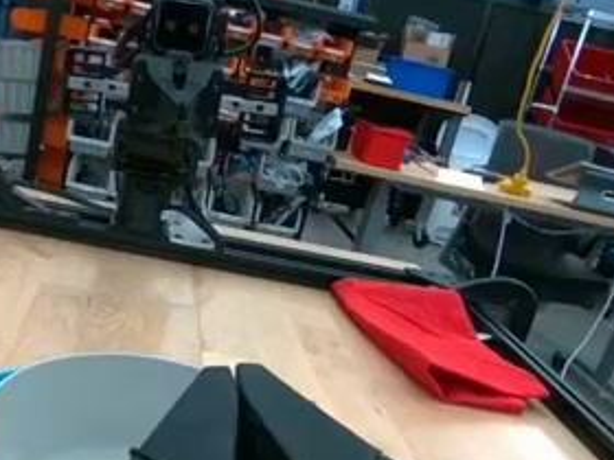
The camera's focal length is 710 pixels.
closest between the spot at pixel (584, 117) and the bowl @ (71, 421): The bowl @ (71, 421).
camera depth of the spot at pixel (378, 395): 0.6 meters.
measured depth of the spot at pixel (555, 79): 4.8 meters.
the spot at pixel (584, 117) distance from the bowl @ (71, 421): 4.8 meters.
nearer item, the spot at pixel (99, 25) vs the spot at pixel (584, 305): The spot at pixel (99, 25).
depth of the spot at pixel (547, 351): 3.4 meters.
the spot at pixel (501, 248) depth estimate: 2.8 meters.
